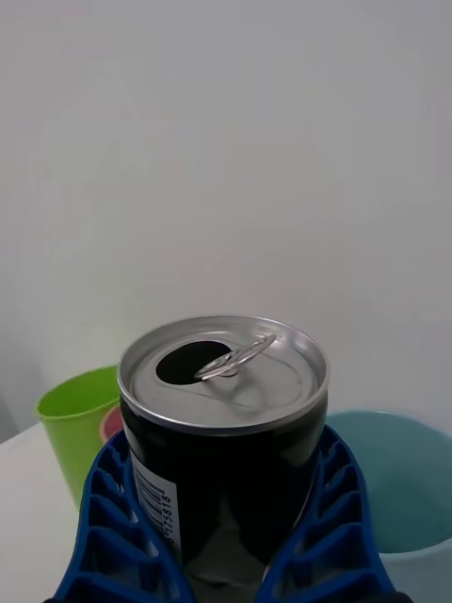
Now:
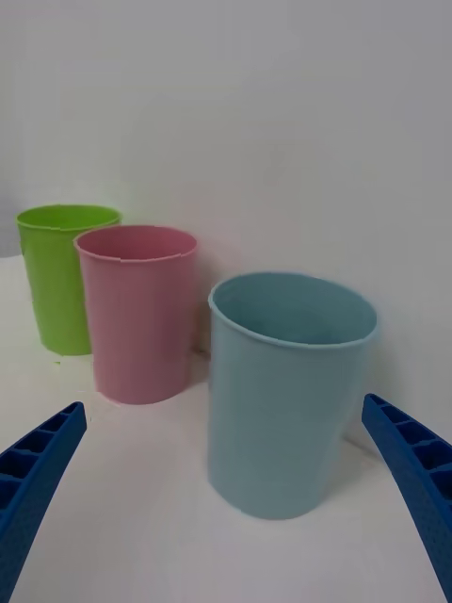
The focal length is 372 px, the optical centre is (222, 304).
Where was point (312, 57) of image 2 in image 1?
[299, 190]
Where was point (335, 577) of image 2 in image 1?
out of view
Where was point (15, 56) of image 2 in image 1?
[19, 240]
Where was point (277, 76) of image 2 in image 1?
[269, 214]
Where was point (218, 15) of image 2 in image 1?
[196, 173]
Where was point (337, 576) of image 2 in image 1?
out of view
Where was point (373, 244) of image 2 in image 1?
[430, 358]
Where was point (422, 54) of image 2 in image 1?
[415, 167]
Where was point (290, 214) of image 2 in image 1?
[324, 340]
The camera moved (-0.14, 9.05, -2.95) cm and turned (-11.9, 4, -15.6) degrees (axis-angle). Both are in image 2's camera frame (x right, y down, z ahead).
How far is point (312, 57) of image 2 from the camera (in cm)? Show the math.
Same point in image 1: (299, 190)
Lens distortion: too large to triangulate
Depth by eye ≈ 38.9 cm
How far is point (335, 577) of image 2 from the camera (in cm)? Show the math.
Same point in image 1: out of view, so can't triangulate
Depth by eye ≈ 34.3 cm
